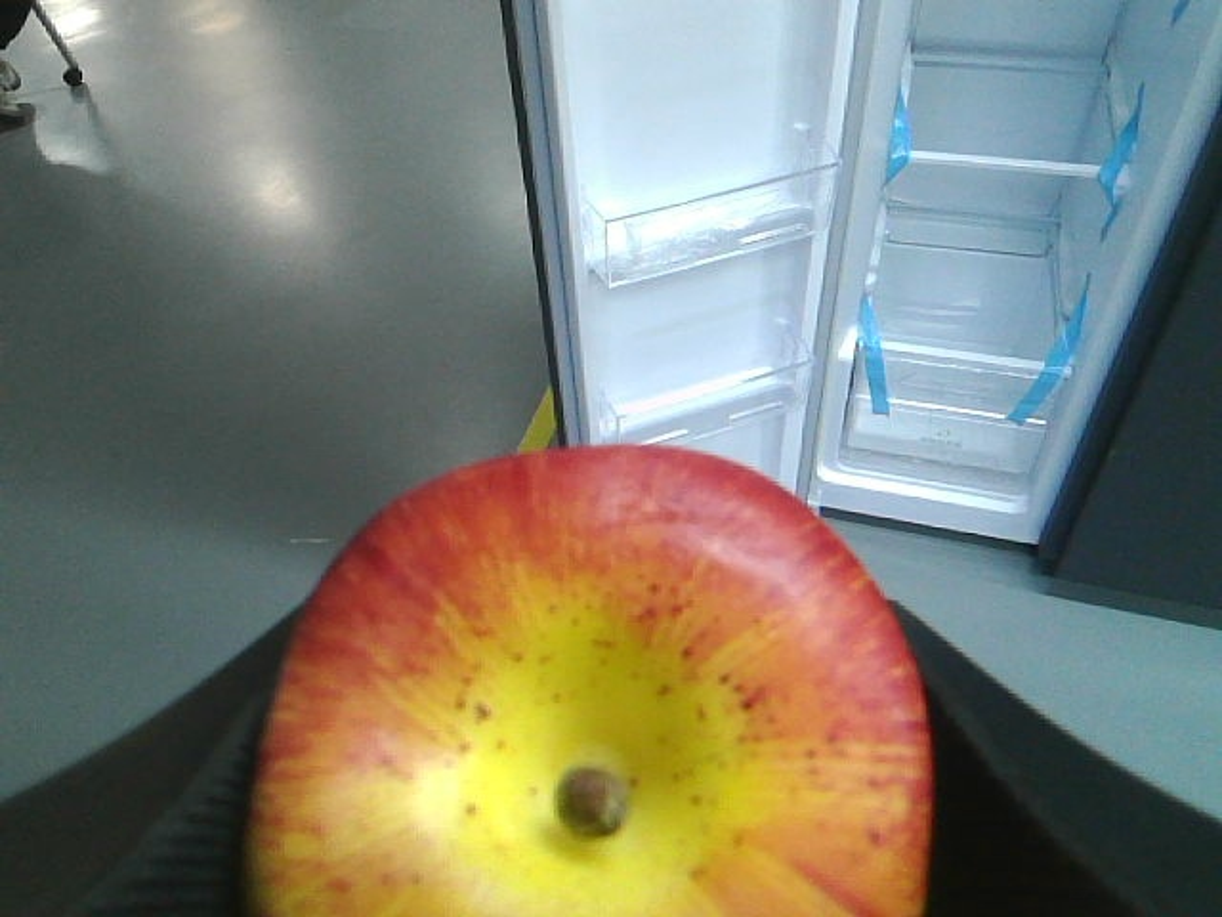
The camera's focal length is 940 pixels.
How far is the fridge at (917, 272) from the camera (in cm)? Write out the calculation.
Physical size ≈ 75.0 cm
Edges: (539, 272), (1150, 272)
Apparent size = 1150 - 539 = 611 px
Distance = focal length * physical size / apparent size = 940 * 75.0 / 611 = 115.4 cm
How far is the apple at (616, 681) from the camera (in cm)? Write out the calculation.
Physical size ≈ 5.9 cm
Edges: (281, 681), (919, 681)
Apparent size = 919 - 281 = 638 px
Distance = focal length * physical size / apparent size = 940 * 5.9 / 638 = 8.7 cm
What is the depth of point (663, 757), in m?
0.086
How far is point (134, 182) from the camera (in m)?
2.662
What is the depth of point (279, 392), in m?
1.958
